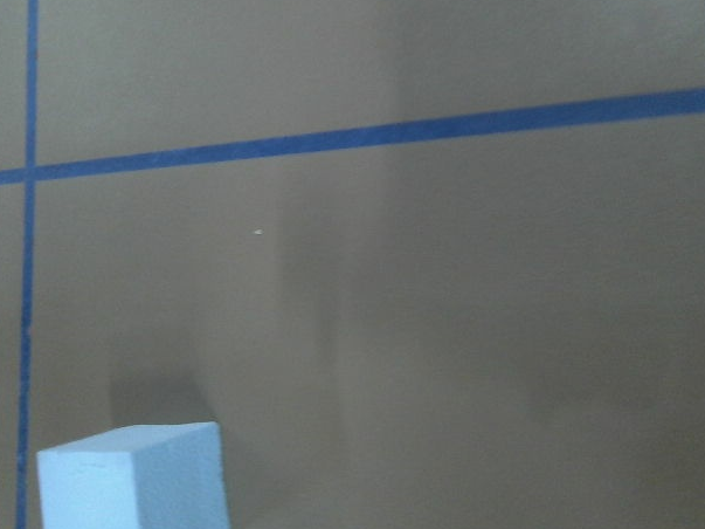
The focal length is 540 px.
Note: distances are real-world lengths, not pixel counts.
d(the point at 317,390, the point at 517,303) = 3.9 in
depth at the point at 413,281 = 9.3 in
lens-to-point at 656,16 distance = 8.0 in
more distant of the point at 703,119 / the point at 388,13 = the point at 388,13
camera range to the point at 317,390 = 10.0 in
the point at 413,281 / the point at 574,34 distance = 4.7 in
